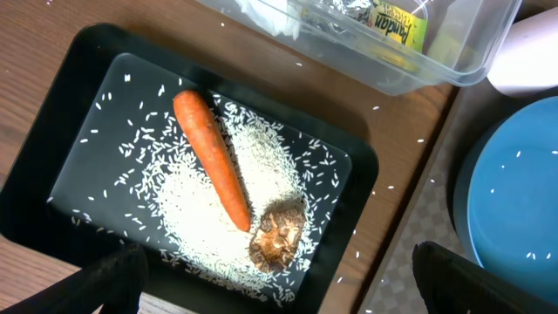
Prompt: Work out how far pixel (258, 192) is from the camera's viewpoint. I need it in cm. Number only.
Response: 27.1

Prompt: So how far away from us is pixel (198, 99) in this picture, in cm? Number only.
Response: 24.4

Prompt: Measure the straight-line distance from pixel (323, 172) to pixel (258, 192). I need it in cm. Number only.
Response: 6.6

Prompt: Find the distance between pixel (152, 108) and the camera. I need it in cm. Number only.
Response: 26.3

Prompt: does pixel (323, 172) sit further than 10 cm away from the lens
Response: Yes

Prompt: Let me know whether pixel (178, 129) is farther from the camera than 10 cm.
Response: Yes

Prompt: Distance of pixel (462, 132) from the lens, in cm? Number only.
Response: 29.2

Prompt: Calculate the distance from pixel (258, 83) to pixel (462, 132). I need it in cm. Number only.
Response: 21.6

